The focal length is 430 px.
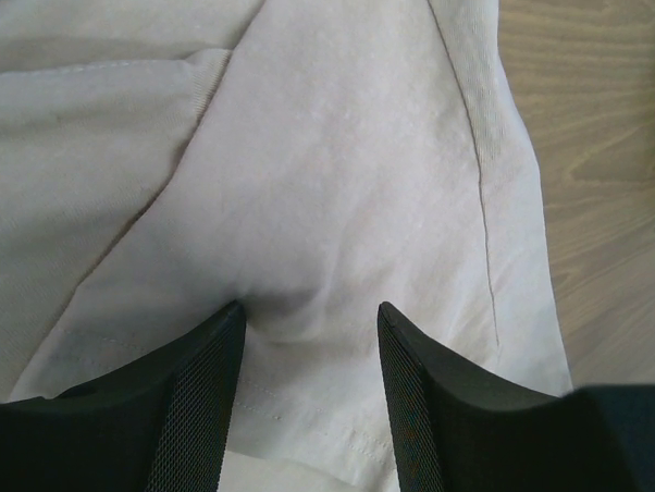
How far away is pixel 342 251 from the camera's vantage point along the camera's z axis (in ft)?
0.579

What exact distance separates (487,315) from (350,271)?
0.115 m

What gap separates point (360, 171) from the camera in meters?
0.174

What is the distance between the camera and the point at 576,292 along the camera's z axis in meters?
0.312

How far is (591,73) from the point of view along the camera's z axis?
0.256 metres

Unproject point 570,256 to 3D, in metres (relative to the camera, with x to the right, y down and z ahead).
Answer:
(0.168, 0.007, 0.293)

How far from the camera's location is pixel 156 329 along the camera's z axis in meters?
0.140

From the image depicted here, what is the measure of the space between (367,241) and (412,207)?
0.098 feet

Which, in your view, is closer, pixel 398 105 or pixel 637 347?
pixel 398 105

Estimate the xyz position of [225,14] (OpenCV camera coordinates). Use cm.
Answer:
(-3.1, -7.0, 13.0)

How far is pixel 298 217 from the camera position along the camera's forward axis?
6.26 inches

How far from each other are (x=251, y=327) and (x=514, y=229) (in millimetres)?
168

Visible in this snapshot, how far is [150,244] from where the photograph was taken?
132 mm

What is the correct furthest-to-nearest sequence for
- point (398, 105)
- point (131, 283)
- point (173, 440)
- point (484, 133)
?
point (484, 133) → point (398, 105) → point (131, 283) → point (173, 440)

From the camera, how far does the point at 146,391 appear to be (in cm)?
7.3

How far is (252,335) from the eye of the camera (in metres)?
0.164

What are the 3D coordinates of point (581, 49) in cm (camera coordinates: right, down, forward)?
(14.6, -11.3, 24.5)

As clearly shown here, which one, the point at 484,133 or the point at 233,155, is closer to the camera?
the point at 233,155

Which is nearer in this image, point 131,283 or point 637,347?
point 131,283

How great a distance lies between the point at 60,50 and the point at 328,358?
0.470 feet

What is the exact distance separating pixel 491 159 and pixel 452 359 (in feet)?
0.517

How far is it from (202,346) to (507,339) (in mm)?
226

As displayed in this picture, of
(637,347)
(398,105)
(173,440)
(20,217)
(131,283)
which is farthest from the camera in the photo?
(637,347)
